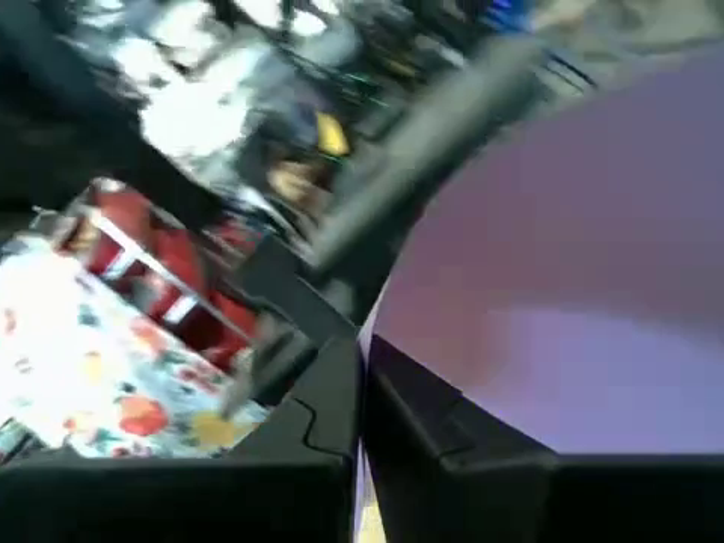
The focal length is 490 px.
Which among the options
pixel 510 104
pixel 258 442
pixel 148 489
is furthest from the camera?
pixel 510 104

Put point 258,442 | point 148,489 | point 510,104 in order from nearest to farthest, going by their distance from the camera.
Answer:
point 148,489 < point 258,442 < point 510,104

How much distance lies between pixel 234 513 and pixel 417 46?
2.48m

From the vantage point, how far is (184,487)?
3.4 cm

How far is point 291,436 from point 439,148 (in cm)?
69.1

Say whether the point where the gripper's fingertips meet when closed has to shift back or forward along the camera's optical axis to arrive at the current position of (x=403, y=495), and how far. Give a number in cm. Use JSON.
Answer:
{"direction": "back", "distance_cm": 3.6}

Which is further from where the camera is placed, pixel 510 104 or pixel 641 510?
pixel 510 104

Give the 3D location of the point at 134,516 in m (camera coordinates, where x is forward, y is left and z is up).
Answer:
(0.034, 0.016, -0.018)

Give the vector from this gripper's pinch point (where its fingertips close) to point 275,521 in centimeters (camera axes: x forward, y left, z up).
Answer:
(-7.4, 0.7, 0.1)

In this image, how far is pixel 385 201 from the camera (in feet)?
2.42

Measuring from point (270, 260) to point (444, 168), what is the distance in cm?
32.3

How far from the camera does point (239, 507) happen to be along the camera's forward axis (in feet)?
0.11

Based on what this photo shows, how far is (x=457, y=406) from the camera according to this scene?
73 millimetres

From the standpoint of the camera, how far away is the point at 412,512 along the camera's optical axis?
7.0 cm

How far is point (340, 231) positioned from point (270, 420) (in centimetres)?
73.8

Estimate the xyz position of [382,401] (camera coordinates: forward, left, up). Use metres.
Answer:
(0.082, -0.003, -0.022)

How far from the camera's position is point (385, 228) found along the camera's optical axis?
2.443 feet

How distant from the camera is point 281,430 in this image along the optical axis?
63mm

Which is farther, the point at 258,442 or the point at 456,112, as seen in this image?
the point at 456,112

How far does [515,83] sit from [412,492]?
2.344 feet

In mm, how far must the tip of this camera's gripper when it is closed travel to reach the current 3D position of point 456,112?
719

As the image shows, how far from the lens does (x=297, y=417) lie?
0.219 feet

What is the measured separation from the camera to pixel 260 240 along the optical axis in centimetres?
52.2

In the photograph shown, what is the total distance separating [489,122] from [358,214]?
23.1 centimetres

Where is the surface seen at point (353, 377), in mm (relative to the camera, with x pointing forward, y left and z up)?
(81, 2, -17)

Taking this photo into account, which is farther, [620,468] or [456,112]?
[456,112]
